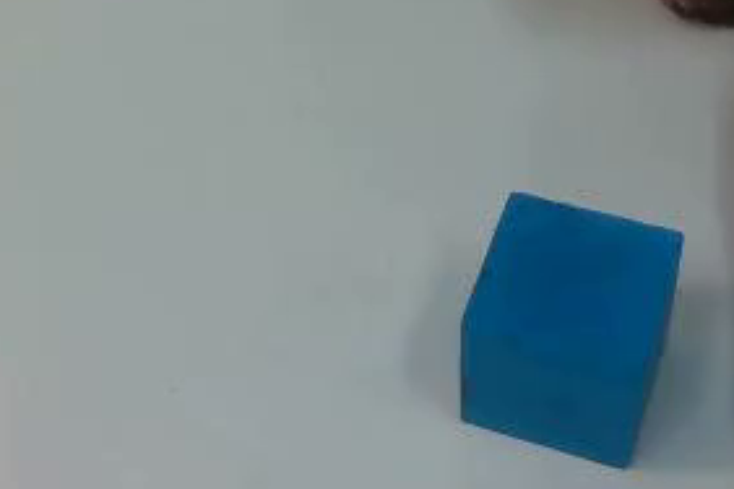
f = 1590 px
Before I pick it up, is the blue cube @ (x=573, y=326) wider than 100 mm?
no
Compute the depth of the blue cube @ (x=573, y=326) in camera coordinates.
413 mm
